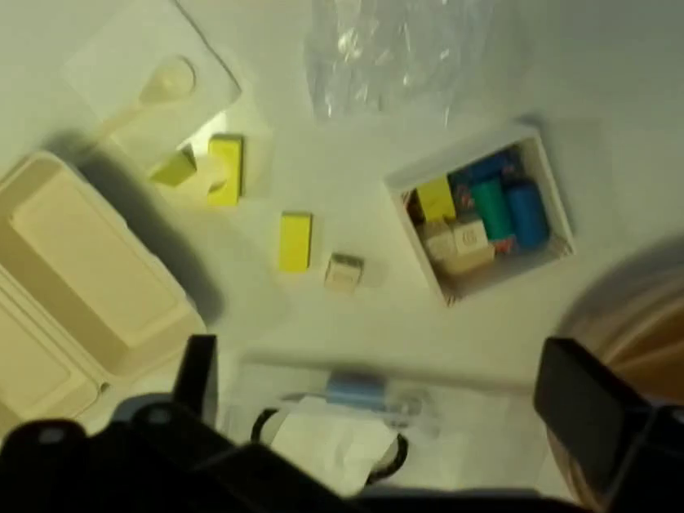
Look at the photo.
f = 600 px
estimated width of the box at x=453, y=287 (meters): 0.142
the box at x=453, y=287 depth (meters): 0.606
